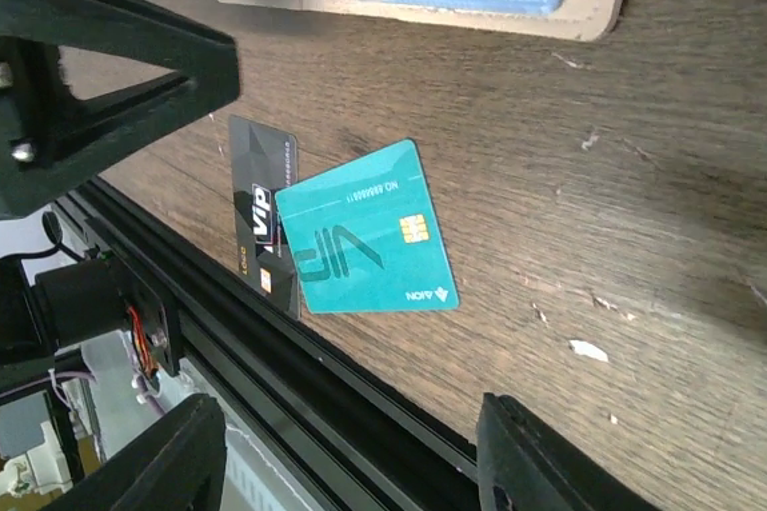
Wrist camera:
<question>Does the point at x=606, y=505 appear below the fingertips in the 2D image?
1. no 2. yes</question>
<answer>2. yes</answer>
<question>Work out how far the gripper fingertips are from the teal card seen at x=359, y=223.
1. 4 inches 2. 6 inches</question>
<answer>1. 4 inches</answer>
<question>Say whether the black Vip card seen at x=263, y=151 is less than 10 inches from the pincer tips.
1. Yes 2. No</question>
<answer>1. Yes</answer>
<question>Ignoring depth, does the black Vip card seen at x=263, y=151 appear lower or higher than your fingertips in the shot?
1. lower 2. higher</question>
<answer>2. higher</answer>
